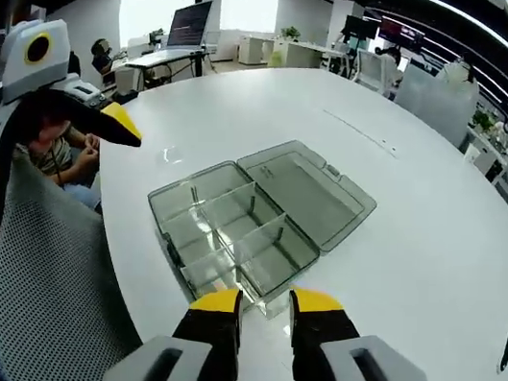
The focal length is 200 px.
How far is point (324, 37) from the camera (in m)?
4.442
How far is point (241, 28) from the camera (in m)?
3.446
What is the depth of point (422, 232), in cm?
25.7
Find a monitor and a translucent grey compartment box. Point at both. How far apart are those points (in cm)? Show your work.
Monitor: at (180, 35), depth ≈ 66.7 cm
Translucent grey compartment box: at (244, 225), depth ≈ 24.7 cm
Gap in the image plane ≈ 88.2 cm
Depth gap = 66.7 - 24.7 = 42.0 cm
Total distance = √(gap in the image plane² + depth gap²) = √(88.2² + 42.0²) = 97.7 cm
